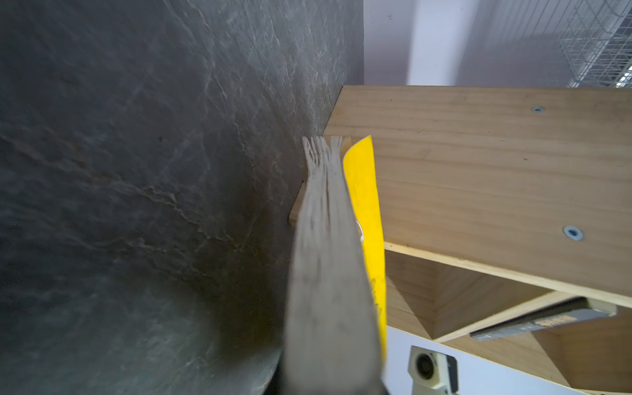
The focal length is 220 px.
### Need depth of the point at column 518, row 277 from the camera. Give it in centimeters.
About 15.0 cm

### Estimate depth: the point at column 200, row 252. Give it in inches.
About 4.5 in

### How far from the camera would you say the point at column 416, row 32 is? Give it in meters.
About 0.377 m

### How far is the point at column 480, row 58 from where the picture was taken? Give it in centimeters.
About 37.7 cm

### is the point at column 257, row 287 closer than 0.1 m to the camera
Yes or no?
No

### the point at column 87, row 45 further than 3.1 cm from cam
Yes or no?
Yes

